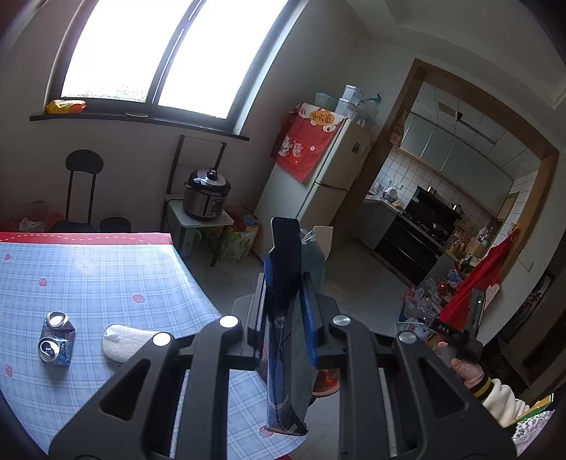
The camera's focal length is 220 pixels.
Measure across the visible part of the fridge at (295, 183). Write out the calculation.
True size ≈ 63.6 cm
Edge pixels: (272, 170), (338, 208)
Size in pixels = √((338 − 272)² + (208 − 170)²) = 76 px
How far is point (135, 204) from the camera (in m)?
1.254
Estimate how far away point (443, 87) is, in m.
1.330
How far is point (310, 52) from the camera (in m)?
1.380
